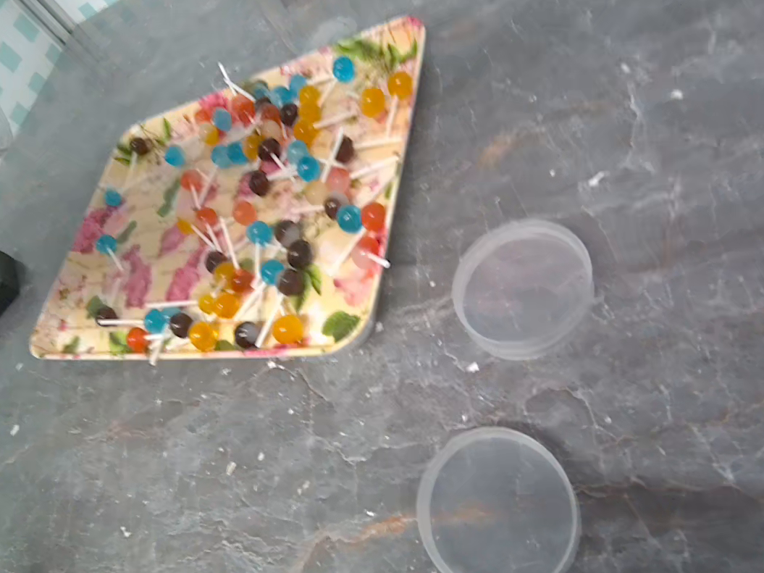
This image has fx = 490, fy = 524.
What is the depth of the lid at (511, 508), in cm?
17.9
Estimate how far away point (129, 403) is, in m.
0.314
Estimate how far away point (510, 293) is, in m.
0.209
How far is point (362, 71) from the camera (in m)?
0.323
